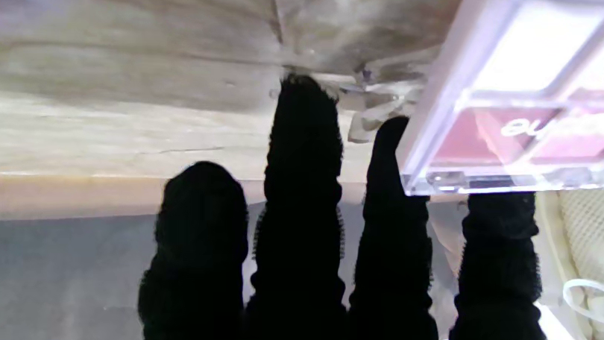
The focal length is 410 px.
> What's the spatial distance between the spot at x=283, y=7 and the spot at x=14, y=289 in inches? Format: JSON
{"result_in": 13.3}
> I want to know how far the spot at x=89, y=217 is from the camera. I need it in inches. Format: JSON
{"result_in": 14.1}
> what is distance of the spot at x=283, y=7 to the camera
I need it in inches. Format: JSON
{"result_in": 3.2}
> Please tell me whether the spot at x=108, y=75 or the spot at x=112, y=7 is farther from the camera. Format: JSON
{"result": "spot at x=108, y=75"}
> What is the Euclidean distance between the spot at x=270, y=73 and the spot at x=115, y=292 in inches? Format: JSON
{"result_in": 12.0}
